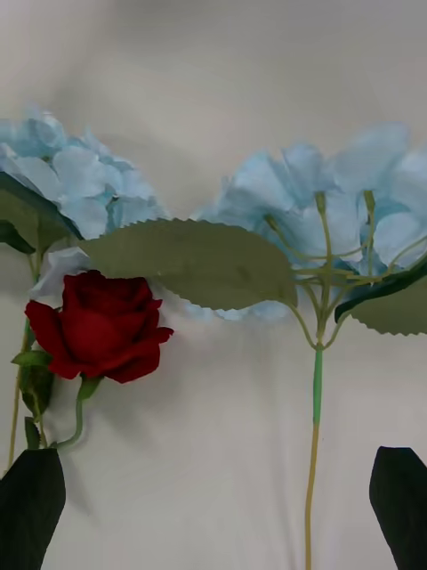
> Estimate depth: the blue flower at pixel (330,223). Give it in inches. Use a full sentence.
The blue flower at pixel (330,223) appears at a camera distance of 5.8 inches.
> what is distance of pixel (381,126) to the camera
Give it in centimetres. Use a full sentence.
From where the picture was taken, pixel (381,126) is about 24.8 centimetres away.
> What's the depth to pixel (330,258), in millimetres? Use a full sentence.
Pixel (330,258) sits 157 millimetres from the camera.
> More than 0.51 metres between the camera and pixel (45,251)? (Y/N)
N.
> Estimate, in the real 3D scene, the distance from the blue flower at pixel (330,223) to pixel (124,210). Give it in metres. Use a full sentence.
The blue flower at pixel (330,223) and pixel (124,210) sit about 0.140 metres from each other.
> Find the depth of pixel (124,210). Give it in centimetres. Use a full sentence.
Relative to the camera, pixel (124,210) sits at a depth of 23.4 centimetres.
